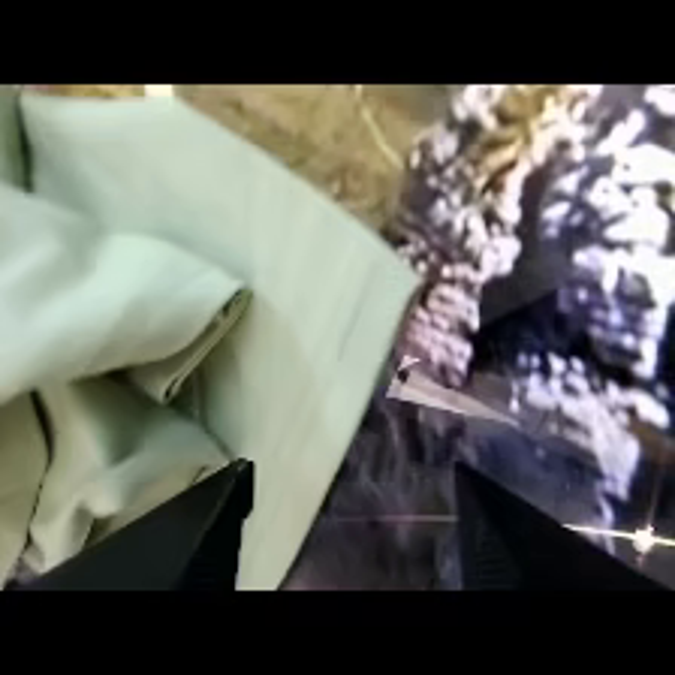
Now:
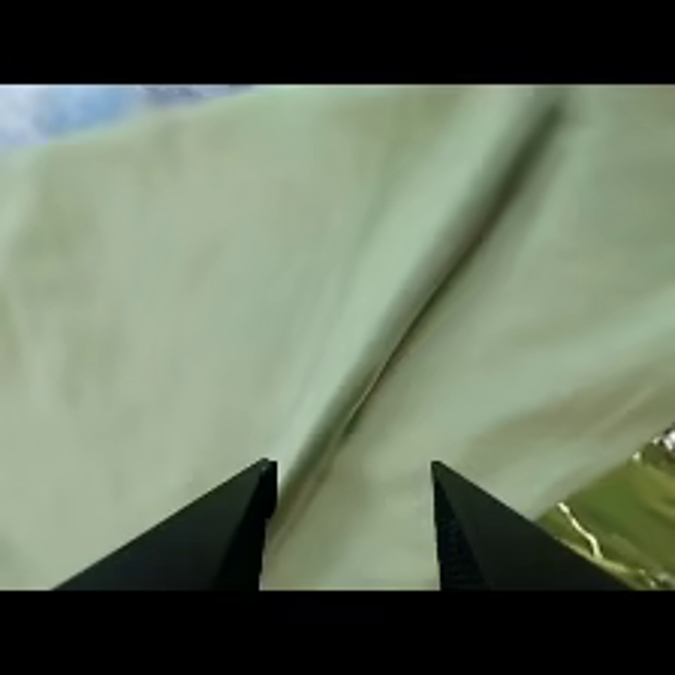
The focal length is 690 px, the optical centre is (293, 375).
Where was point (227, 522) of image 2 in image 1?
on the gripper
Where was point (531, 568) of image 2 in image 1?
on the gripper
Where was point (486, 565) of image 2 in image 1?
on the gripper
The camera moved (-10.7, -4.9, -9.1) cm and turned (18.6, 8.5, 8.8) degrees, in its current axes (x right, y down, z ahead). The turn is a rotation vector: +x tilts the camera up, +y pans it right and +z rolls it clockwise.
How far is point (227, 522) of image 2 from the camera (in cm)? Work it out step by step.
Same point in image 1: it moves with the camera, so can't triangulate
Estimated depth ≈ 12.8 cm
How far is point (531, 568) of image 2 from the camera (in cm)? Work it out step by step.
Same point in image 1: it moves with the camera, so can't triangulate
Estimated depth ≈ 11.0 cm
